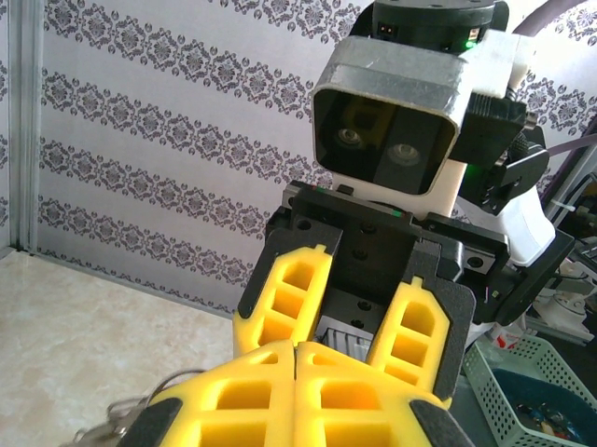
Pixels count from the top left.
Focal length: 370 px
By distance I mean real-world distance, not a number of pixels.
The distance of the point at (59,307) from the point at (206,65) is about 21 inches.
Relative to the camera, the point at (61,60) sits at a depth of 26 inches.
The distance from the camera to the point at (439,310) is 5 inches.
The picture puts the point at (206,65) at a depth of 26 inches.
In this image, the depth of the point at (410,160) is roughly 5 inches.
